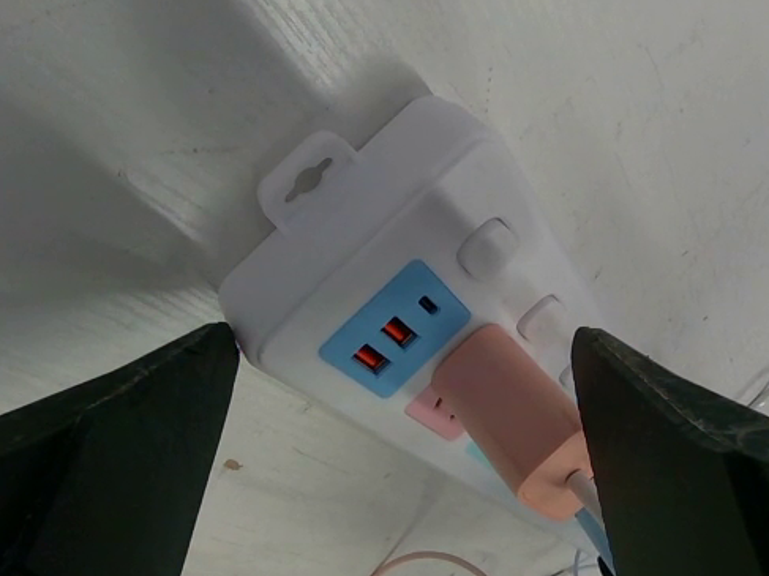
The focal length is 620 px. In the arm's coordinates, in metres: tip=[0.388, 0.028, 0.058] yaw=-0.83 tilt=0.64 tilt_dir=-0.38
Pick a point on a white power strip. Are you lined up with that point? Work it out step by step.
White power strip: pixel (412, 240)
Spot straight below the gripper: (390, 328)
Error right in the picture: about 0.007 m
Error up in the picture: about 0.024 m
Picture right, in the arm's axes = (cos(yaw), sin(yaw)) = (cos(-0.83), sin(-0.83)) = (0.675, -0.738)
Picture up, in the arm's axes = (-sin(yaw), cos(yaw)) = (0.738, 0.675)
Move = error right * picture right + error up * picture up = 0.007 * (0.675, -0.738) + 0.024 * (0.738, 0.675) = (0.022, 0.011) m
Target = tip + move = (0.388, 0.028) + (0.022, 0.011) = (0.410, 0.039) m
Length of the move = sqrt(0.022^2 + 0.011^2) = 0.025 m
Lined up (within 0.02 m)? 0.025 >= 0.02, so no
